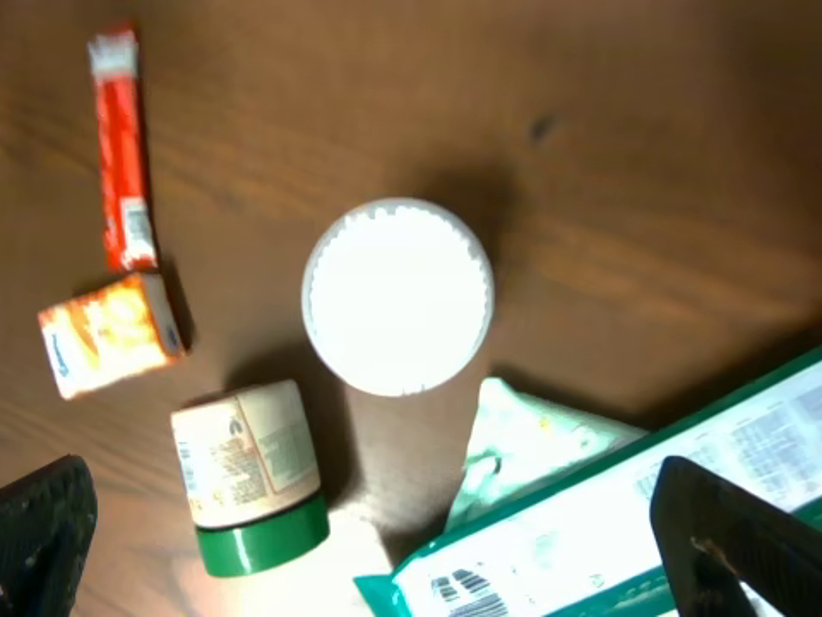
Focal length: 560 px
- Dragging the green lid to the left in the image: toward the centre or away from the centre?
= away from the centre
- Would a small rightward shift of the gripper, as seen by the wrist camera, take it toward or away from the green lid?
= away from
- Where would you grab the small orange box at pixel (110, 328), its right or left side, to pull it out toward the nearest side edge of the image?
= left
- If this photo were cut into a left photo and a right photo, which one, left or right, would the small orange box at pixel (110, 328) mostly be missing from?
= right
